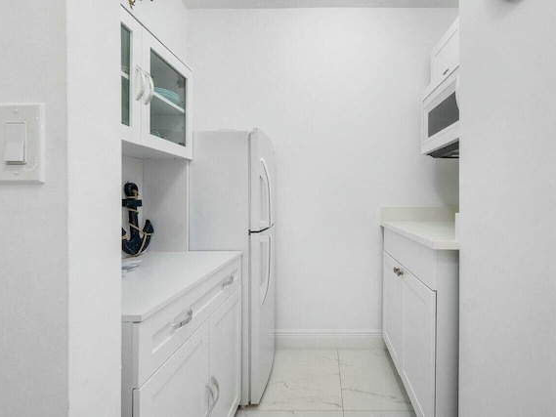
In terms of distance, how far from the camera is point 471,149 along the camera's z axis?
46.6 inches

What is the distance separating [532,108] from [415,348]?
121 cm

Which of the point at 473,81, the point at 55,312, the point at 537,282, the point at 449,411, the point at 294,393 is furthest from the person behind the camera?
the point at 294,393

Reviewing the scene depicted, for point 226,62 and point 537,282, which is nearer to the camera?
point 537,282

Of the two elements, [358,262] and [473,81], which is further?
[358,262]

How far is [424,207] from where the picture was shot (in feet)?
8.41

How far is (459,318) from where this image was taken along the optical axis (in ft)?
4.26

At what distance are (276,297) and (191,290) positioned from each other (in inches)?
59.9

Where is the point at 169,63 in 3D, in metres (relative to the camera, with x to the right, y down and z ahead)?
(-0.54, -0.72, 1.77)

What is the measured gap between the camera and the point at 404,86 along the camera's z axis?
2.58 metres

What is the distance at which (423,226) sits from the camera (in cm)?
216

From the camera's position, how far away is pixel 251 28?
266cm

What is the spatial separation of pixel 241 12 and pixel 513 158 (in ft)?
7.79

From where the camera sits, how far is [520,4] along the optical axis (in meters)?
0.87

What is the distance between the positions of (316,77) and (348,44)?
13.5 inches

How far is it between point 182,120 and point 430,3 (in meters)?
1.98

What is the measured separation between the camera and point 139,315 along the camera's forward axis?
2.95ft

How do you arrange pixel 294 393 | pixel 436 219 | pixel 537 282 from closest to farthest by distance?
pixel 537 282, pixel 294 393, pixel 436 219

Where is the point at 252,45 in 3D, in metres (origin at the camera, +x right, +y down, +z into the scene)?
(-0.19, -1.23, 2.67)

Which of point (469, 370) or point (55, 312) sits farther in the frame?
point (469, 370)

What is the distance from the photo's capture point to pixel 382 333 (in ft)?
8.51

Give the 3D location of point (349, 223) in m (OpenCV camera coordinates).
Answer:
(0.54, 0.11, 2.63)

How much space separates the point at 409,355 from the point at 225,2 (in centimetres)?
262
